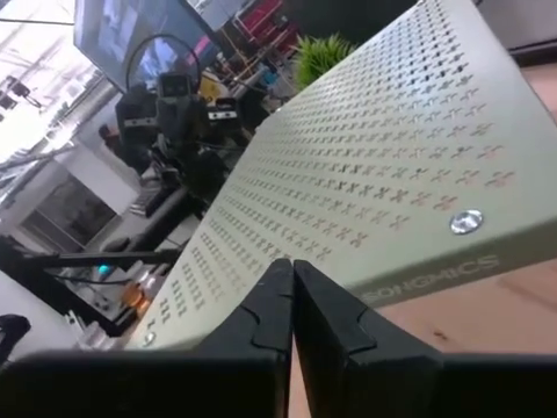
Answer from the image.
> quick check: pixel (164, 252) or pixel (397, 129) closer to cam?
pixel (397, 129)
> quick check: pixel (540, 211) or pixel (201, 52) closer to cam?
pixel (540, 211)
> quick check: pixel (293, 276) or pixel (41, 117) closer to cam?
pixel (293, 276)
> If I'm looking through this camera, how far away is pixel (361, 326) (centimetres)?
6.7
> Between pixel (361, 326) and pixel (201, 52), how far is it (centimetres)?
103.5
